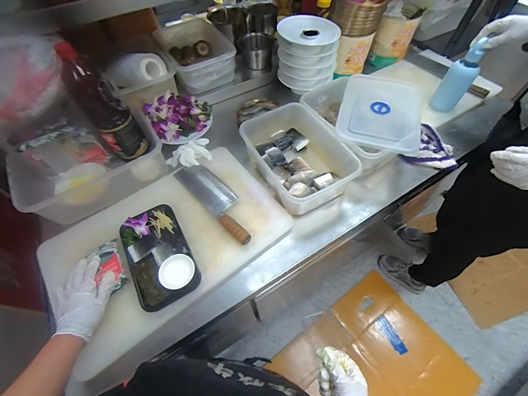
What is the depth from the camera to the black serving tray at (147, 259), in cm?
56.3
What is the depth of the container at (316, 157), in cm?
69.6
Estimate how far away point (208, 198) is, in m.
0.637
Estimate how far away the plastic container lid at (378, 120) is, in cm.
70.0
